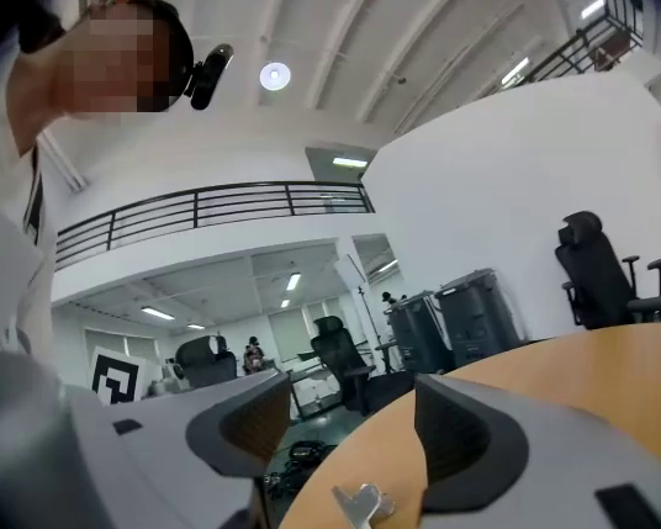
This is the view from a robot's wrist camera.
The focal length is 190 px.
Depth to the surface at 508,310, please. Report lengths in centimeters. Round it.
Approx. 127 centimeters.
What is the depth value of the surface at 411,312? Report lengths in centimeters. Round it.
Approx. 197 centimeters.
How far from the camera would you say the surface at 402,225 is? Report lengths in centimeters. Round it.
Approx. 282 centimeters.
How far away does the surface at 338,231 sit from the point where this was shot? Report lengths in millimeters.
Approx. 2947 millimeters.
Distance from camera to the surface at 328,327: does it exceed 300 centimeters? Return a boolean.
False
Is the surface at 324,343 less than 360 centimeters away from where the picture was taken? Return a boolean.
True
